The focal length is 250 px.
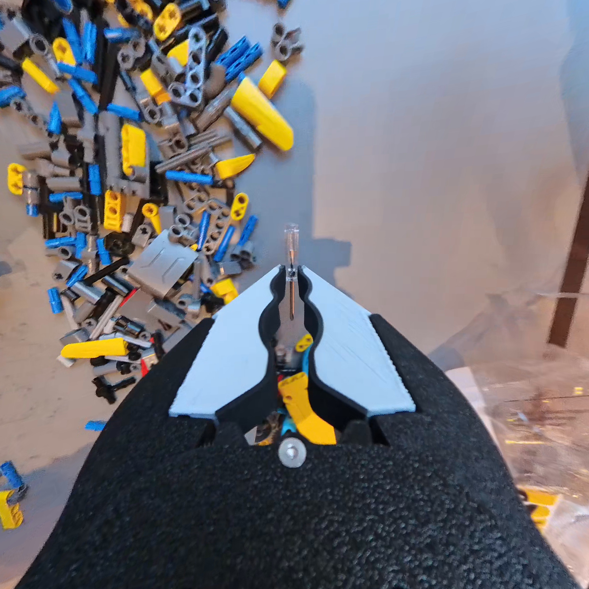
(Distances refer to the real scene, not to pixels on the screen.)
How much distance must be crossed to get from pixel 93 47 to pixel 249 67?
0.244ft

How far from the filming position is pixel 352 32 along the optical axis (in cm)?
13.5

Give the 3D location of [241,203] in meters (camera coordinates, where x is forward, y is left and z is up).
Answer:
(0.153, 0.033, 0.056)

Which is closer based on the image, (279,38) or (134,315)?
(279,38)

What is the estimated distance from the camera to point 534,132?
16.2 cm

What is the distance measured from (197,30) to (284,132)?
2.22 inches

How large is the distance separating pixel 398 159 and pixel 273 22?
10.0 centimetres

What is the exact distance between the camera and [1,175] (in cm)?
13.8

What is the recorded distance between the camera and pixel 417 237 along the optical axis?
17.6 centimetres

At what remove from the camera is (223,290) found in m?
0.166

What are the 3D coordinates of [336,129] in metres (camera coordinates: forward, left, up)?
(0.149, -0.026, 0.099)

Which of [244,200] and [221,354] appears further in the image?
[244,200]

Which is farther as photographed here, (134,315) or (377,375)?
(134,315)

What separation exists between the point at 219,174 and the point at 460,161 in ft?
0.507

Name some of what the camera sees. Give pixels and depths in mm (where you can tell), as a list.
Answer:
- thin clear rod (290, 235)
- bare grey table (429, 143): 157 mm

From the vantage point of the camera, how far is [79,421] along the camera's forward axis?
19.3cm

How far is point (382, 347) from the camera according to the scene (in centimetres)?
8.3

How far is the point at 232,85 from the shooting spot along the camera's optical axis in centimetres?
13.6
